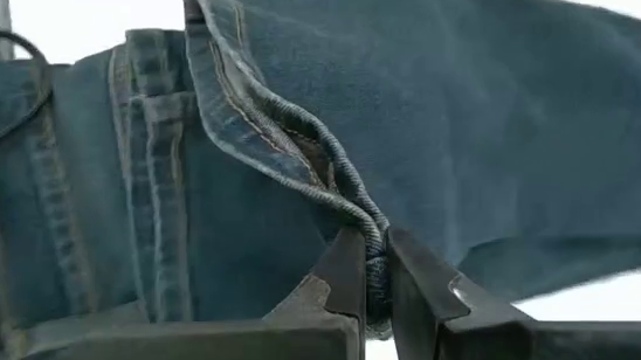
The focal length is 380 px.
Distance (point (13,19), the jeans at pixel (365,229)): 29.9 cm
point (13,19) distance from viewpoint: 26.4 cm
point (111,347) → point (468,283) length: 5.8 cm
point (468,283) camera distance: 6.9 cm
